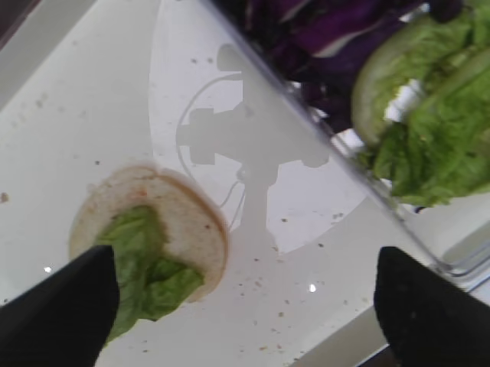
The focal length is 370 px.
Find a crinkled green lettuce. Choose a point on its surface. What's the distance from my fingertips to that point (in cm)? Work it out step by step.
Where the fingertips would meet: pixel (246, 275), depth: about 11.9 cm
Crinkled green lettuce: pixel (155, 283), depth: about 20.8 cm
Forward = object depth - fingertip depth = 20.8 - 11.9 = 8.9 cm
Right of the fingertips: about -5.0 cm
Down from the fingertips: about 2.9 cm
Straight-line distance = sqrt(forward^2 + right^2 + down^2) = sqrt(8.9^2 + (-5.0)^2 + 2.9^2) = 10.6 cm
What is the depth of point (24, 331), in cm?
7.3
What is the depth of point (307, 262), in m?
0.226
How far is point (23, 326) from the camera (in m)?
0.074
